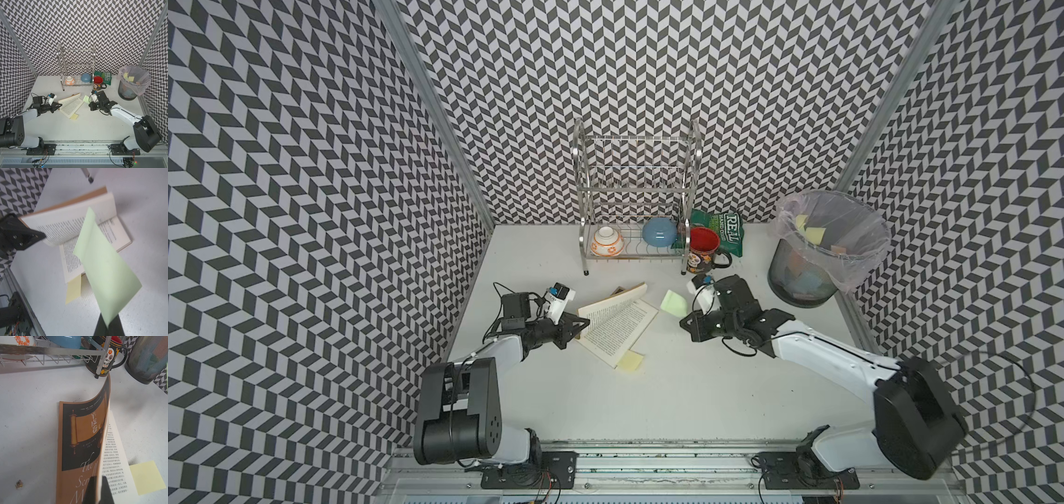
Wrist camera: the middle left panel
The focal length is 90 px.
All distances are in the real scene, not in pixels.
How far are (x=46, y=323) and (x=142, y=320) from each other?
11.37 inches

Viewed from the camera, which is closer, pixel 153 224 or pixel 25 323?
pixel 153 224

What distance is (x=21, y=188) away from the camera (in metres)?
0.543

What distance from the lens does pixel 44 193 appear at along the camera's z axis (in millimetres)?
524

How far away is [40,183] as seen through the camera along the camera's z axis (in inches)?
22.69

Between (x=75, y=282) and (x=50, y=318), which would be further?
(x=50, y=318)

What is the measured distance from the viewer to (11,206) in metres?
0.550

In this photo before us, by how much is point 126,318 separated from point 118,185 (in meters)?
0.298

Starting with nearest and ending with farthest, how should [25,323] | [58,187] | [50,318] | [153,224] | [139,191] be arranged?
[153,224] < [139,191] < [50,318] < [25,323] < [58,187]

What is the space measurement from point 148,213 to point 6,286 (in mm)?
715

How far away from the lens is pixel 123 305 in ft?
0.237

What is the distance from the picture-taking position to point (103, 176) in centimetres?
28.3

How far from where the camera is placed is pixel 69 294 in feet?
0.806

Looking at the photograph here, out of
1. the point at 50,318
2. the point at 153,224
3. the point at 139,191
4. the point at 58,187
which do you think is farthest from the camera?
the point at 58,187

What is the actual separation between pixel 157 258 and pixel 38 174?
677 mm

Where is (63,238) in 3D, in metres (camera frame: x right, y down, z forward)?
(-0.051, -0.032, 0.254)

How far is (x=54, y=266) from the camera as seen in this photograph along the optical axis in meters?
0.354

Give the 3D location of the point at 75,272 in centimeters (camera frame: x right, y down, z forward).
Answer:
(-2.0, 5.3, 26.2)

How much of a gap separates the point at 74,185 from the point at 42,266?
0.317 m

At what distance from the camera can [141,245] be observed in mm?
180

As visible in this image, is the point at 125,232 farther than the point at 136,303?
Yes

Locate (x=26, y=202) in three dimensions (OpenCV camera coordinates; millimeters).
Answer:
(-306, -252, 579)

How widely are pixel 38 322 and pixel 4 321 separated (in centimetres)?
12.6
